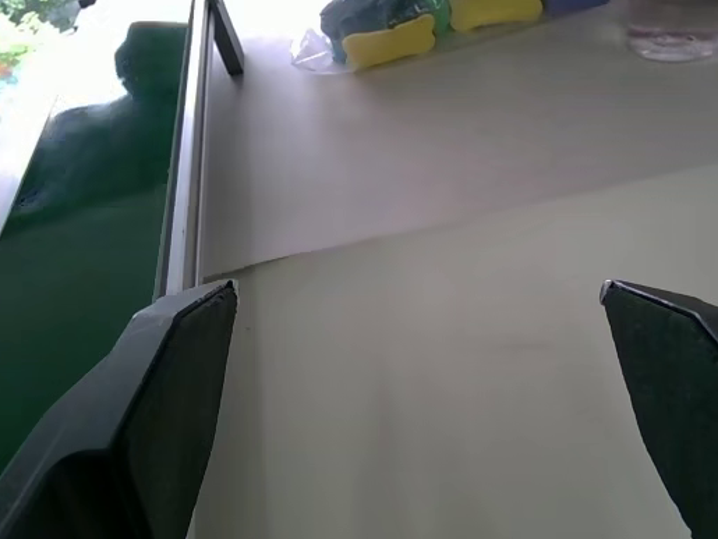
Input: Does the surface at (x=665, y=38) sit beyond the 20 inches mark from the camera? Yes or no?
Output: no
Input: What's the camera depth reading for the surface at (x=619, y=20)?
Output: 15.0 inches
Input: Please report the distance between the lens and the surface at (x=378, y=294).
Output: 10.3 inches
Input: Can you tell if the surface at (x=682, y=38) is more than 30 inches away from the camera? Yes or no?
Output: no
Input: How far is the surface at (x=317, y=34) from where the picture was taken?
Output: 16.0 inches
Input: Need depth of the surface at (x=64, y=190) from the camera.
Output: 9.1 inches
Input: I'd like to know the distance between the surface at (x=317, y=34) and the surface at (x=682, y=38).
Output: 9.6 inches
